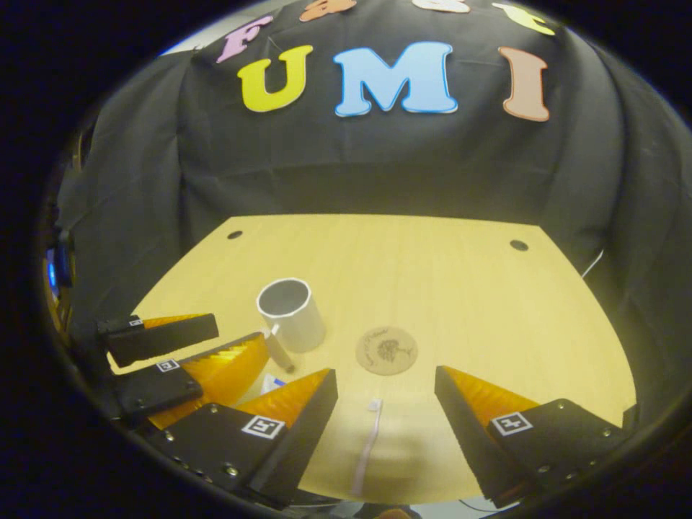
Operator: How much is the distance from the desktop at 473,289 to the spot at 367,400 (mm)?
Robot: My estimate is 308 mm.
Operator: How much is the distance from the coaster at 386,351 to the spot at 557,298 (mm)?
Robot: My estimate is 382 mm.
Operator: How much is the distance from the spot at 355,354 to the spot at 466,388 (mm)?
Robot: My estimate is 236 mm.
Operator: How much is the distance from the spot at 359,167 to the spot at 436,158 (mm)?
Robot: My estimate is 240 mm.
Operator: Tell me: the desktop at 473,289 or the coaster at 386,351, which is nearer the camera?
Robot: That would be the coaster.
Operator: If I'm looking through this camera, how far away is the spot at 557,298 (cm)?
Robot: It's roughly 32.3 cm from the lens.
